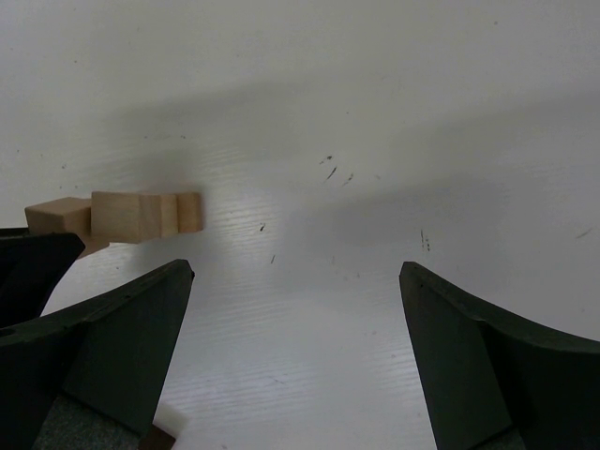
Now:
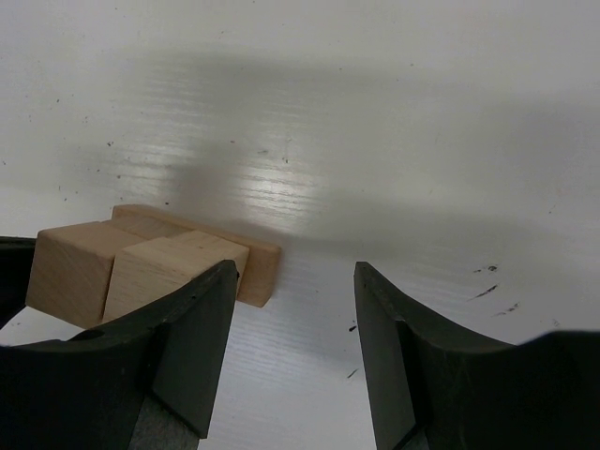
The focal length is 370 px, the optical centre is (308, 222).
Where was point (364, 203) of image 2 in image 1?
[240, 145]
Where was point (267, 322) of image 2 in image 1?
[207, 245]
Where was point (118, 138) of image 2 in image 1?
[69, 158]
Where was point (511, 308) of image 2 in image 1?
[349, 178]
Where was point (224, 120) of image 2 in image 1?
[137, 124]
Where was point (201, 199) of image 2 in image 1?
[137, 179]
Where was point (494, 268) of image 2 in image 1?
[330, 157]
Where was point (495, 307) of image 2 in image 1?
[340, 180]
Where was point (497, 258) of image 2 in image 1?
[330, 150]
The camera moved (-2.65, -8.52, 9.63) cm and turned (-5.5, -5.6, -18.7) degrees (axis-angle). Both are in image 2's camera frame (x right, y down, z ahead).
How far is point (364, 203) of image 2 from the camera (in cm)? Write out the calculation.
Match in image 1: (240, 145)
Lens distortion: small
Corrected for the turn = (240, 145) rotated by (5.5, 5.6, 18.7) degrees = (309, 96)
Parallax in y = 96 - 203 = -107 px
Pixels from centre = 96 - 222 = -126 px
Depth = (focal length * move down - pixels from centre * move ahead) / parallax = (370 * (-8.52) - (-126) * 9.63) / (-107) = (-3152.4 - (-1213.38)) / (-107) = -1939.02 / (-107) = 18.1 cm
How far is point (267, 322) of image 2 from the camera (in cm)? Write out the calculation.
Match in image 1: (207, 245)
Lens distortion: small
Corrected for the turn = (207, 245) rotated by (5.5, 5.6, 18.7) degrees = (248, 183)
Parallax in y = 183 - 322 = -139 px
Pixels from centre = 183 - 222 = -39 px
Depth = (focal length * move down - pixels from centre * move ahead) / parallax = (370 * (-8.52) - (-39) * 9.63) / (-139) = (-3152.4 - (-375.57)) / (-139) = -2776.83 / (-139) = 20.0 cm
